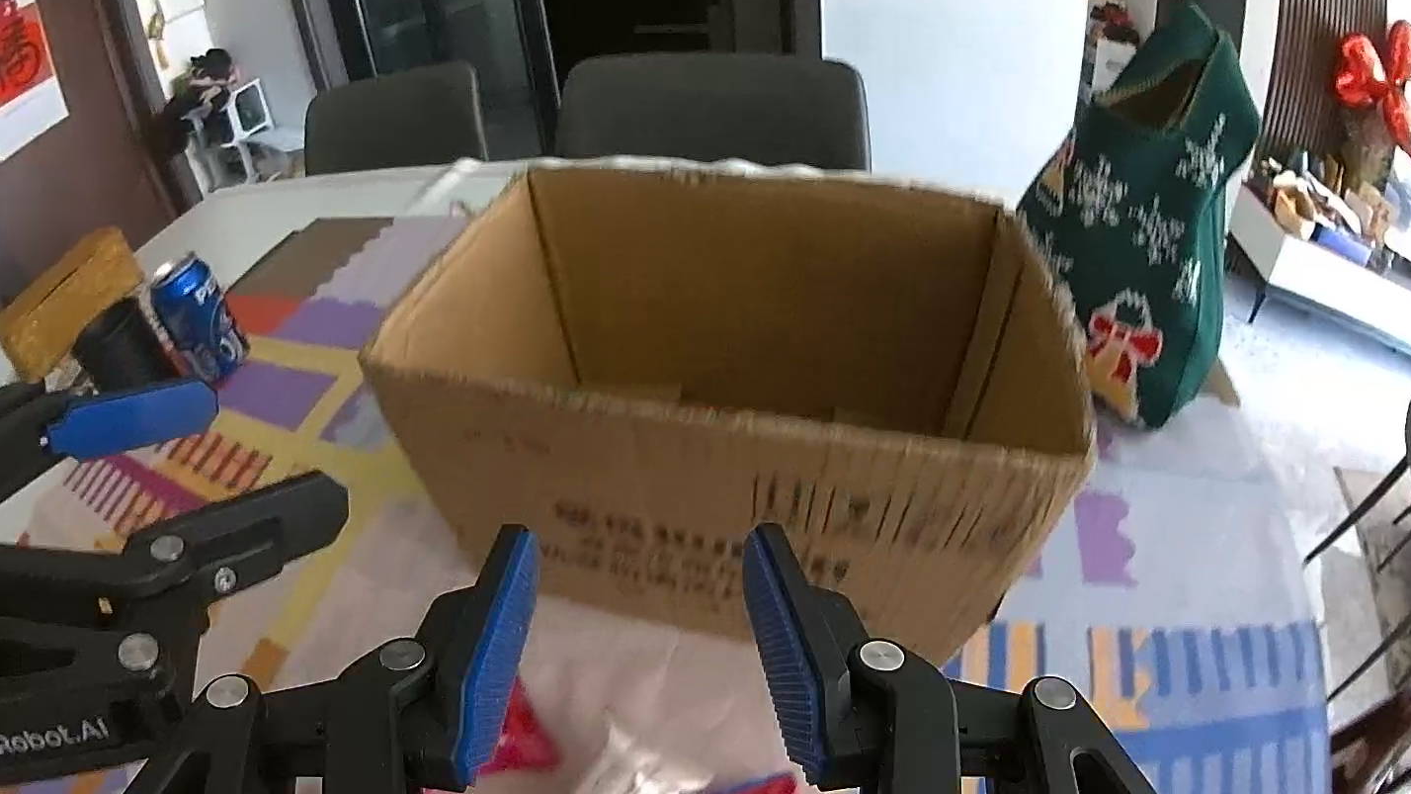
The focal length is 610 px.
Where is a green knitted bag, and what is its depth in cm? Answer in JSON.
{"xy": [1122, 214], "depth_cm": 24.8}
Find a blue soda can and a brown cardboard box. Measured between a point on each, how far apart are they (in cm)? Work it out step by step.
Blue soda can: pixel (189, 299), depth ≈ 39.1 cm
Brown cardboard box: pixel (633, 366), depth ≈ 35.1 cm
Difference across the image ≈ 36.5 cm
Depth difference = 39.1 - 35.1 = 4.0 cm
Straight-line distance = sqrt(difference across the image^2 + depth difference^2) = sqrt(36.5^2 + 4.0^2) = 36.7 cm
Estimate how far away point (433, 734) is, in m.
0.065
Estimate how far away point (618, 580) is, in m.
0.236
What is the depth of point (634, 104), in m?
0.662
